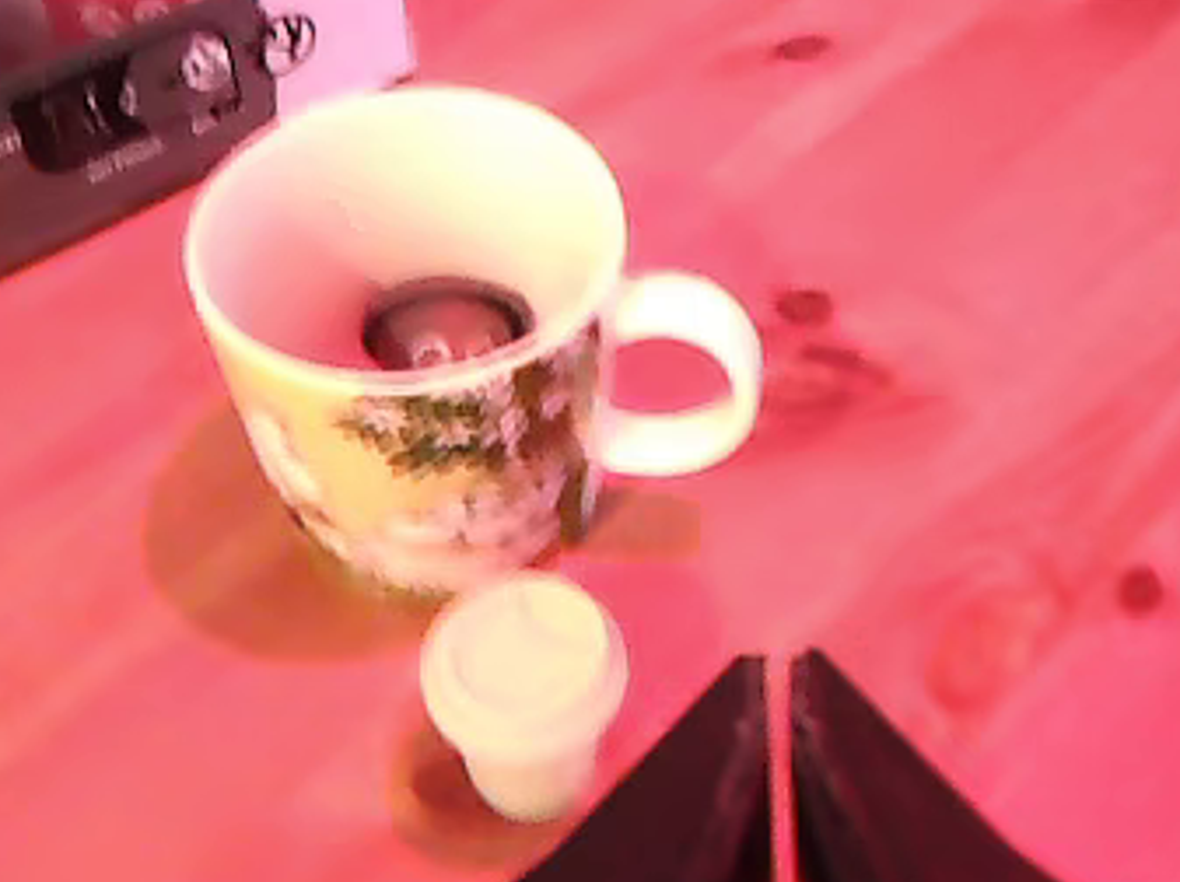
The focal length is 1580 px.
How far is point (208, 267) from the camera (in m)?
0.298
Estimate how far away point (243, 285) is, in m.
0.314
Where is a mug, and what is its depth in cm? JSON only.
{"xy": [439, 477], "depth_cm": 29.8}
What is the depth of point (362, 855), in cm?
30.1
